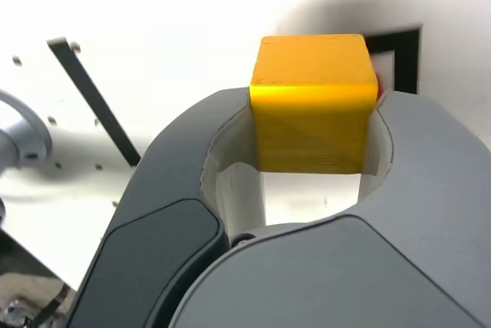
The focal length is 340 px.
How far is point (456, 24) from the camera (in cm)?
22.4
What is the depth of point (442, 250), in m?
0.056
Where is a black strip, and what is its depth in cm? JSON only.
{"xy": [92, 100], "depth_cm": 31.0}
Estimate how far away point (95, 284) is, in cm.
6.2
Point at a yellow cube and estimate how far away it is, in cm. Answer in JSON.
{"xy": [310, 100], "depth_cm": 10.2}
